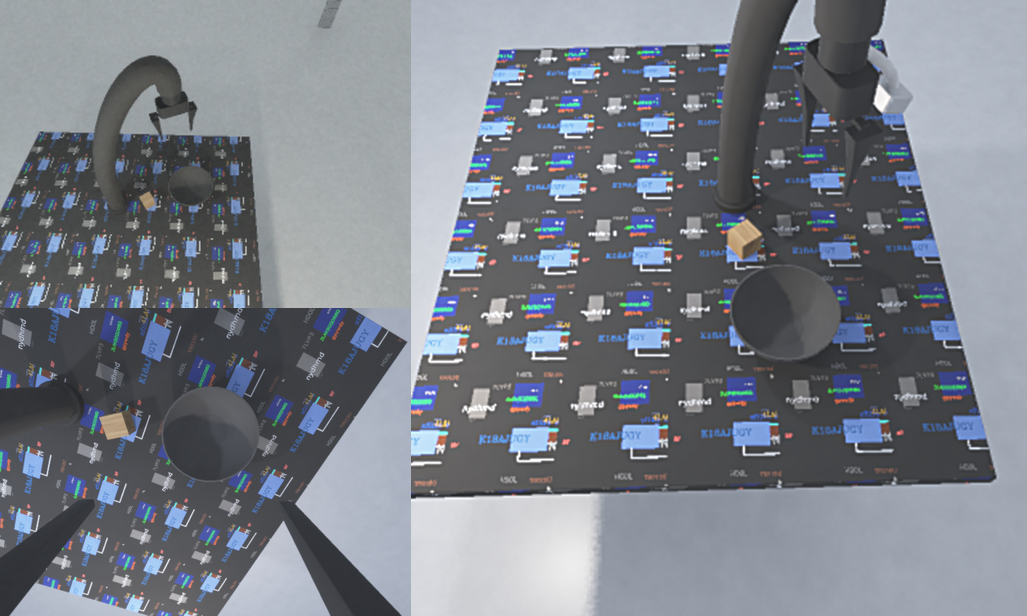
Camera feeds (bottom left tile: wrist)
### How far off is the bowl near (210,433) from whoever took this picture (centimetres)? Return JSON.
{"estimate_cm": 45.7}

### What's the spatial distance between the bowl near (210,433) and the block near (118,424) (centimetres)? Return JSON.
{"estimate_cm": 18.9}

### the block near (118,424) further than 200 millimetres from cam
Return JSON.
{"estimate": true}

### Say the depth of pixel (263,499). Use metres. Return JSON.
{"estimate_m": 0.520}

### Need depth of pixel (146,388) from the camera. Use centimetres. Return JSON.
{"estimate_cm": 42.8}

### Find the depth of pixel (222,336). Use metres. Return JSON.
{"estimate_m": 0.395}

